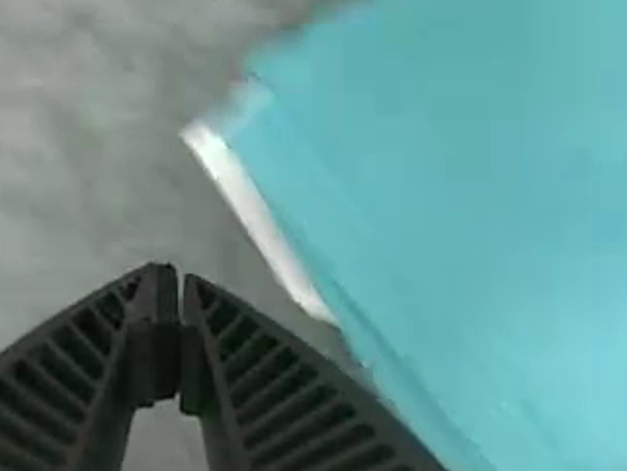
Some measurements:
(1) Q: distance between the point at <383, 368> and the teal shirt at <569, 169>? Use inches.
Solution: 2.8 inches
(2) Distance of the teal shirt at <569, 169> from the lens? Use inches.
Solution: 9.3 inches
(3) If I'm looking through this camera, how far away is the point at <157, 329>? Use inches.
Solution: 4.8 inches
